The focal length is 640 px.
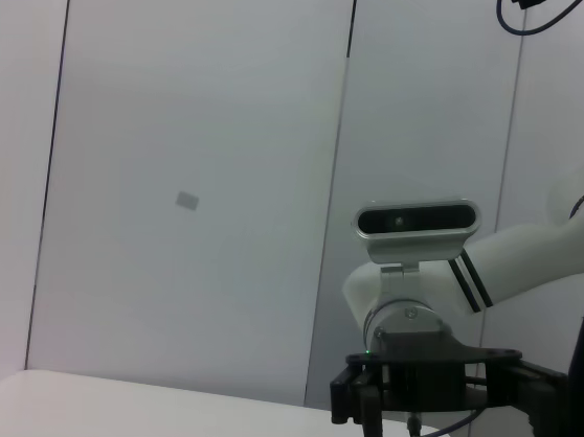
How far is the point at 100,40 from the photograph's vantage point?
2.779 feet

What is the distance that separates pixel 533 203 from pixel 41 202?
2.205 feet

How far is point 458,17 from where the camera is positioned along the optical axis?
2.928ft

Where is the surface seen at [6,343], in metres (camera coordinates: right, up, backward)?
(-0.346, -0.152, -0.785)

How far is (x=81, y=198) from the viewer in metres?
0.841

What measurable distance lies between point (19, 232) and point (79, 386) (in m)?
0.205

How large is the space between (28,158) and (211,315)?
0.998ft

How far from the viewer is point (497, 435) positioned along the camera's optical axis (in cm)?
93.5

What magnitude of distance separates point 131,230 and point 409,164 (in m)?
0.389

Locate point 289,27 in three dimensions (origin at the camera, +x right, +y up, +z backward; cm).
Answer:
(-0.4, 25.9, -86.1)

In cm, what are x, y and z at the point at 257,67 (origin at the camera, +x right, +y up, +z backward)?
(-4.6, 20.5, -85.9)

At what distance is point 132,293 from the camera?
0.847 m

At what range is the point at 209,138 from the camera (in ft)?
2.804

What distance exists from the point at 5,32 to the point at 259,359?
1.654ft

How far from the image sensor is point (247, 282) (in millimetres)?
855

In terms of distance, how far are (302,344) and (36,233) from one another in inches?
14.83

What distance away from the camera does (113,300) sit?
84.5cm

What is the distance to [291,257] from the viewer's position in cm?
86.0
